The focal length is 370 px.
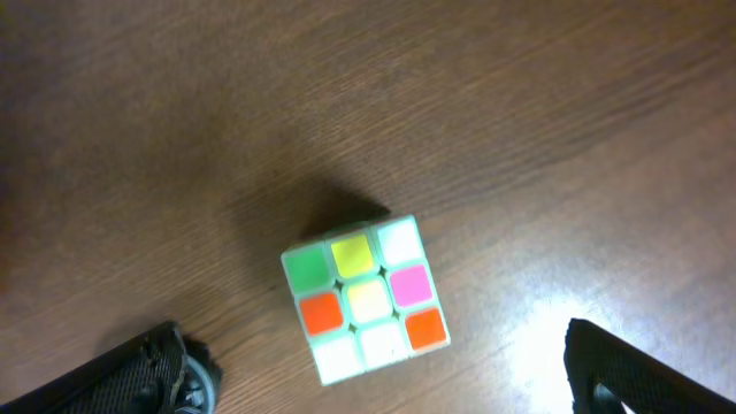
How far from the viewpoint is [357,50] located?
0.677 ft

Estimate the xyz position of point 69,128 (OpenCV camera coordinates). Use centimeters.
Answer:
(-15.6, -4.1, 19.5)

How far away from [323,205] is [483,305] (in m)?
0.107

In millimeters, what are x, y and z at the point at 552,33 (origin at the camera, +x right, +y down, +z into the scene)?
(109, -100, 215)

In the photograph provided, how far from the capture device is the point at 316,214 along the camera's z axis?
0.205 meters

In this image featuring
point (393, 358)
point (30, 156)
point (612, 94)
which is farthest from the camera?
point (612, 94)

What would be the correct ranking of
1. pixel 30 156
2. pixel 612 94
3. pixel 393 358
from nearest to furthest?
pixel 393 358 < pixel 30 156 < pixel 612 94

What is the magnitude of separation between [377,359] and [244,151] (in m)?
0.127

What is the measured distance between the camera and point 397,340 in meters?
0.151

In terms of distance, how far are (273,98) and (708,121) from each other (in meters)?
0.258

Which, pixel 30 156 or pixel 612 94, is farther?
pixel 612 94

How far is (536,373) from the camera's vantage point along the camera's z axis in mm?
215

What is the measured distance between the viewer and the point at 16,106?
0.193 m

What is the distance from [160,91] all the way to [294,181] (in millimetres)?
86

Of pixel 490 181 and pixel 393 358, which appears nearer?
pixel 393 358

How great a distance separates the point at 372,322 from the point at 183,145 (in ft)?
0.450

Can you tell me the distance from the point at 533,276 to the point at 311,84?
167mm

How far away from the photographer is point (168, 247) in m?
0.199

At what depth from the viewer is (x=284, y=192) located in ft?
0.669

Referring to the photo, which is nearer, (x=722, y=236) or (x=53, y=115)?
(x=53, y=115)

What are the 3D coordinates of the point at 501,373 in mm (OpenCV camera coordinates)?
(79, 96, 214)

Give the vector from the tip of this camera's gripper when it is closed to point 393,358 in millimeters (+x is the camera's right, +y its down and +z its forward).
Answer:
(12, 27, 57)

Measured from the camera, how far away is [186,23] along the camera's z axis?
0.200m

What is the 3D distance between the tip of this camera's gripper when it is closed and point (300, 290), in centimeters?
5.9

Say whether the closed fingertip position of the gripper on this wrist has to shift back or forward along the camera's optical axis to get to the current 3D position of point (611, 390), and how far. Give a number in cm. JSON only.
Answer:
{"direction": "back", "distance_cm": 1.8}

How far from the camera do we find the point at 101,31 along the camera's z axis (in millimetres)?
196

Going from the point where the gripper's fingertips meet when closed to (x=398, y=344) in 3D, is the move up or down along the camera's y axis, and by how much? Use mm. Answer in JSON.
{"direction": "down", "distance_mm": 22}
